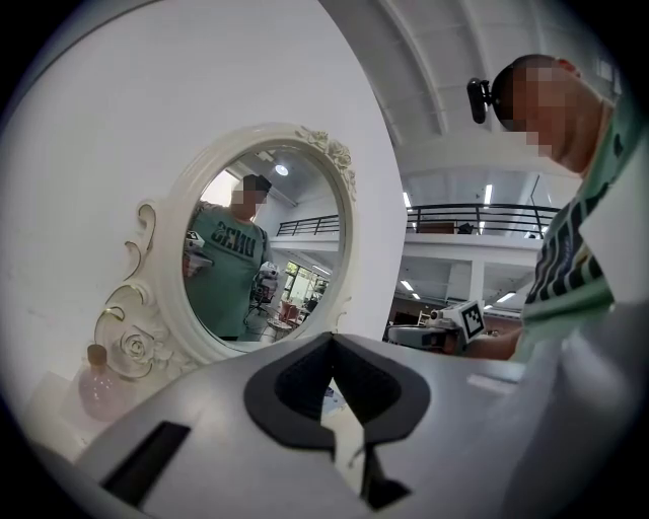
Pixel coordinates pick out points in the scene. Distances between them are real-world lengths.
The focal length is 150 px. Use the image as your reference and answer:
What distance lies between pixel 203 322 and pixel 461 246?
328.7 centimetres

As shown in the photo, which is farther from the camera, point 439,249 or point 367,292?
point 439,249

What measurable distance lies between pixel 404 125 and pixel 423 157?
1135 mm

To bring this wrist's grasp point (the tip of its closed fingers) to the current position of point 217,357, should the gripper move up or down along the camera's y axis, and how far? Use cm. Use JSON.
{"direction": "down", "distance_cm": 14.9}

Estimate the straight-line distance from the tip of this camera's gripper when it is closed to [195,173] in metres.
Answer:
0.310

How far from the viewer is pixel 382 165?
2.642 feet

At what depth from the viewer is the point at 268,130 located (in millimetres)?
270

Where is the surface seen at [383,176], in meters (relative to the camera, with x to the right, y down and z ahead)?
(0.340, -0.491, 0.815)

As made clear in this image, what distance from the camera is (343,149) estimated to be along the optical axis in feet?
1.401

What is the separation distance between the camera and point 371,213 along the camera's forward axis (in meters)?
0.709

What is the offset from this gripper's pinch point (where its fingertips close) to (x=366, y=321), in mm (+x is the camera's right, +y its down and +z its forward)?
(211, 291, 682)

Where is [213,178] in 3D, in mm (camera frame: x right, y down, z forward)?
(-207, -148, 224)

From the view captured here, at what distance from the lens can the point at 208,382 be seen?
0.044 metres

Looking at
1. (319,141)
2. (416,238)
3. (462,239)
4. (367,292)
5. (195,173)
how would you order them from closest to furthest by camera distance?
(195,173) < (319,141) < (367,292) < (462,239) < (416,238)

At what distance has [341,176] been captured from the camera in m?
0.471

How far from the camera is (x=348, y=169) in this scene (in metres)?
0.470

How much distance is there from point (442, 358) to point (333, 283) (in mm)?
478

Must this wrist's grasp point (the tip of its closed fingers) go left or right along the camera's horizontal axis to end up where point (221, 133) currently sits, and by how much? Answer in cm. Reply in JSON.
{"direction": "left", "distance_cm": 20.7}

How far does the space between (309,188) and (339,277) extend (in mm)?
317

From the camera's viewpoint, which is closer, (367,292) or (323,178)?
(323,178)

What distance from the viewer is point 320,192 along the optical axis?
49.1 centimetres

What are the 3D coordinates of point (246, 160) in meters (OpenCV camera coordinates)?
(-0.183, -0.228, 0.294)

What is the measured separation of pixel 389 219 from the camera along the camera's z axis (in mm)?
932

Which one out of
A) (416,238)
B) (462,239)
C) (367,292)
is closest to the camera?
(367,292)

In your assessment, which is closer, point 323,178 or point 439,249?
point 323,178

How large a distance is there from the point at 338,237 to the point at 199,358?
52.7 centimetres

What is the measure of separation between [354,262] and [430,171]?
16.967 feet
